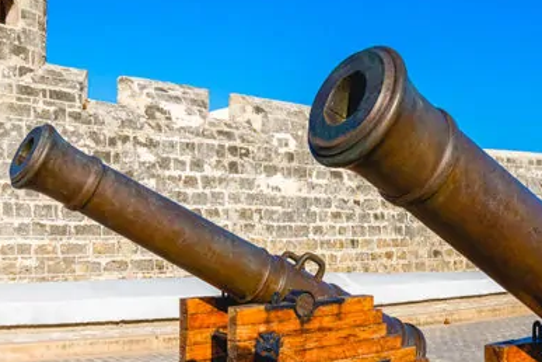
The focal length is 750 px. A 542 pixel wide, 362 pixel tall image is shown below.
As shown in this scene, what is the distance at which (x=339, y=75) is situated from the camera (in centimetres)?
213

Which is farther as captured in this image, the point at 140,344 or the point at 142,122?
the point at 142,122

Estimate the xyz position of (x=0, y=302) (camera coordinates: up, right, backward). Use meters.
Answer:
(-1.32, -2.82, -8.57)

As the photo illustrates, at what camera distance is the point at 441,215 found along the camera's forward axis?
2.08 m

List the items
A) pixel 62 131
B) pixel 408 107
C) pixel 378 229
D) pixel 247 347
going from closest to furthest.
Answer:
pixel 408 107
pixel 247 347
pixel 62 131
pixel 378 229

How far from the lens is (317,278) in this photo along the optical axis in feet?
16.9

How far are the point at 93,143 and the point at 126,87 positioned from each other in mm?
1105

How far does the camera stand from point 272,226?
1302 centimetres

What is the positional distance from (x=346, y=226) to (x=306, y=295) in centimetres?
948

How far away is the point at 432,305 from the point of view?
1172cm

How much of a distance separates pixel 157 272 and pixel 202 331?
6.90m

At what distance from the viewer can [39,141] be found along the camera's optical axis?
4148 mm

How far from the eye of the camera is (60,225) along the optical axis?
1097 cm

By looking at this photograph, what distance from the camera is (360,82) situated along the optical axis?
209cm

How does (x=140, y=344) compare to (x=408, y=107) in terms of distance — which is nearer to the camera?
(x=408, y=107)

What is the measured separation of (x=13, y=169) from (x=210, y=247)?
1.13 meters

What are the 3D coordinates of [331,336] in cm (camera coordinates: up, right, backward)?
(-100, 39, -475)

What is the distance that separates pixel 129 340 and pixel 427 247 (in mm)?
7942

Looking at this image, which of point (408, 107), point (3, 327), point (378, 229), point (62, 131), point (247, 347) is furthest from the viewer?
point (378, 229)

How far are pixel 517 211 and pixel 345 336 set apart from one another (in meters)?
2.81

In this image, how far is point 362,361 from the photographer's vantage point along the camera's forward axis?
15.9ft

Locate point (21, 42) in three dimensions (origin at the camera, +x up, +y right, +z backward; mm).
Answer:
(1856, -3324, -11210)
